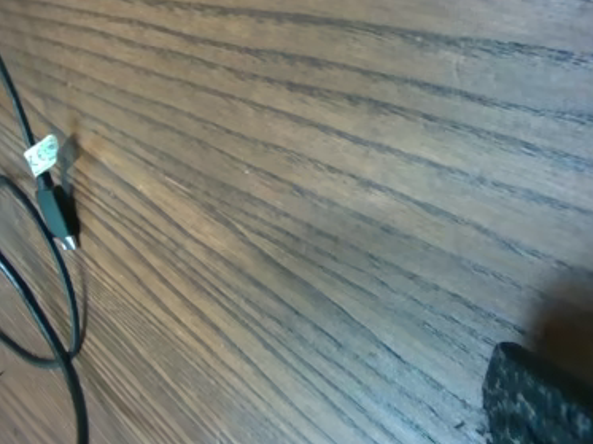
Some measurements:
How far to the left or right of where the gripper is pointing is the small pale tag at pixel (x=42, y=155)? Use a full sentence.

The sideways correction needed to align the end effector with the small pale tag at pixel (x=42, y=155) is 3 inches to the left.

